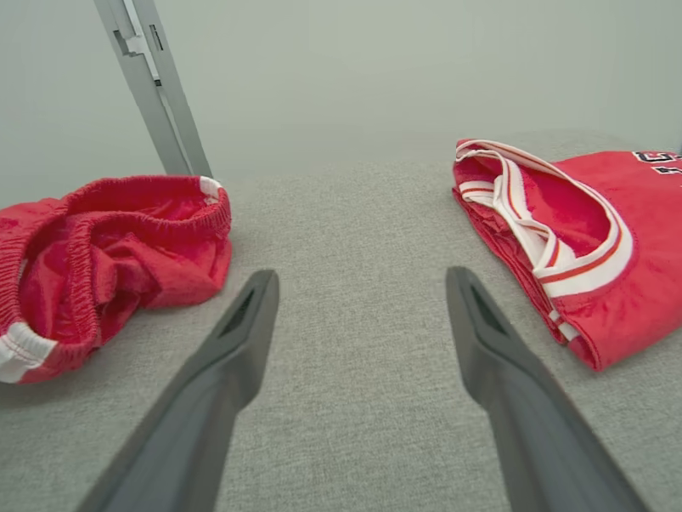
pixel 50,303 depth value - 21.9 centimetres.
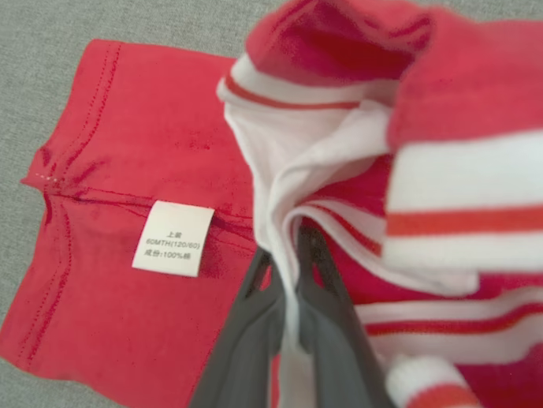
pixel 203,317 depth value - 16.9 centimetres.
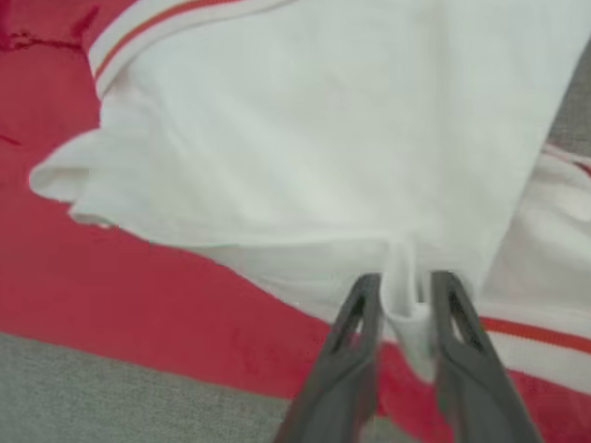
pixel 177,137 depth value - 13.0 centimetres.
